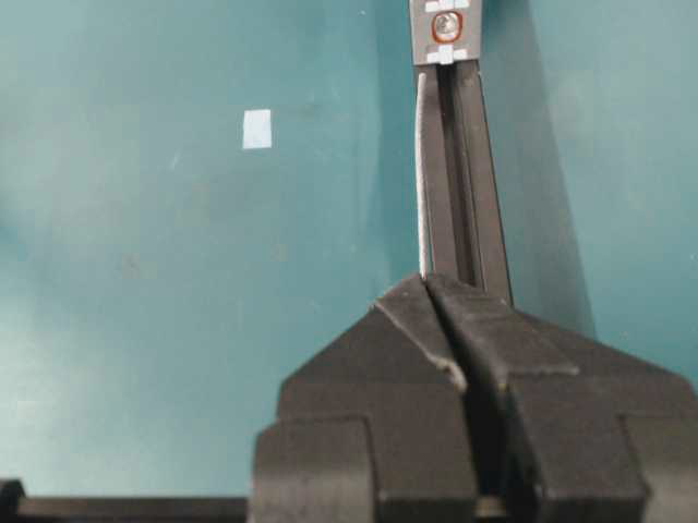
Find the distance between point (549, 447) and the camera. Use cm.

~7.5 cm

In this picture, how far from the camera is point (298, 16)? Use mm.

~289 mm

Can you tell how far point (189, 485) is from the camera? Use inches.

~8.2 in

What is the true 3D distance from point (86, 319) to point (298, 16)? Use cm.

~14.7 cm

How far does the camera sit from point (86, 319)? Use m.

~0.237 m

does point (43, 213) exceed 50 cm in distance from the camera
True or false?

False

